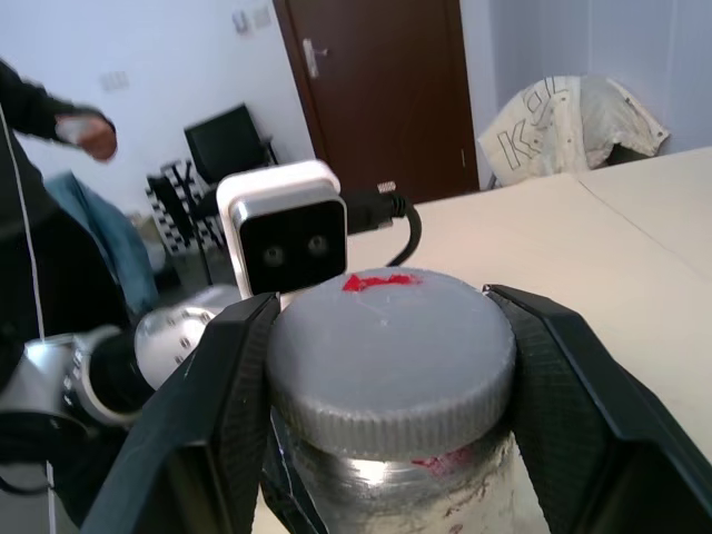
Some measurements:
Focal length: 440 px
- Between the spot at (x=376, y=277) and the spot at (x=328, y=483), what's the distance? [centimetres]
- 4.4 cm.
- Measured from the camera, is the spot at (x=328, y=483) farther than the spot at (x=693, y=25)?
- No.
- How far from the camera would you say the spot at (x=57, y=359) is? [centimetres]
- 28.8 cm.
